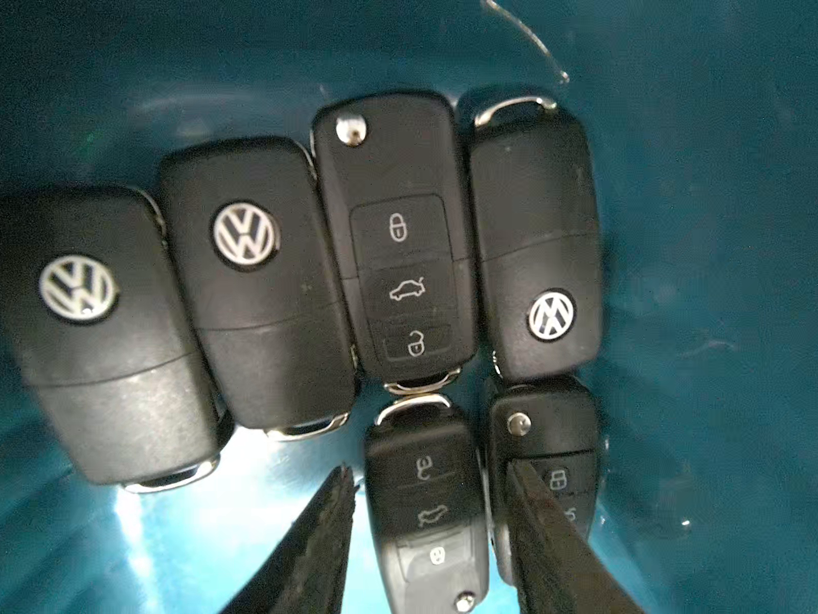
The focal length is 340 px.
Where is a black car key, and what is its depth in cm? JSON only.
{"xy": [425, 493], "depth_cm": 9.2}
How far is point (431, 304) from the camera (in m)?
0.082
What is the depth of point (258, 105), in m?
0.080
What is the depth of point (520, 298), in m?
0.085
